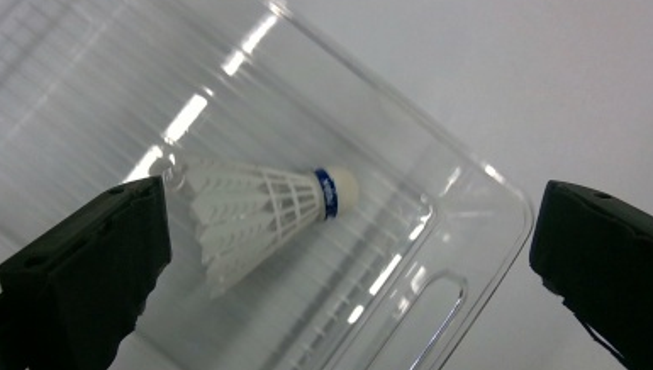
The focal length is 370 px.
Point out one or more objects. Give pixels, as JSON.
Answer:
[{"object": "clear tray", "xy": [465, 229]}]

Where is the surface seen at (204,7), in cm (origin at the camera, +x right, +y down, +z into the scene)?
(-6.6, -9.6, 19.4)

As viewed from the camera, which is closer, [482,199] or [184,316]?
[184,316]

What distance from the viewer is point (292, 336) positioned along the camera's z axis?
0.629ft

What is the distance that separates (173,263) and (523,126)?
0.206 meters

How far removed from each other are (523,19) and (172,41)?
19.9 cm

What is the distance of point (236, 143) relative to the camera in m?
0.193

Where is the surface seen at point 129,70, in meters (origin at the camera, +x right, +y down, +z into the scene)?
(-0.104, -0.060, 0.189)

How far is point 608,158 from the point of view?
217 mm

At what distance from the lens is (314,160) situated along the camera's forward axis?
0.647ft

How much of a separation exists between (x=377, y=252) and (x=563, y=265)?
0.403 ft

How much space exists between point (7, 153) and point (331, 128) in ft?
0.547

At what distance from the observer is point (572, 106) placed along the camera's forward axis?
0.707 feet

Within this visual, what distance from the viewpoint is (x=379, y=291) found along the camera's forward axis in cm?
19.9

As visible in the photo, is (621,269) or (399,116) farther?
(399,116)

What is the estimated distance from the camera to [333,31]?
0.662 feet

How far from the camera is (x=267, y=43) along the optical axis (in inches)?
7.77

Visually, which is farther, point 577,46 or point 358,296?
point 577,46
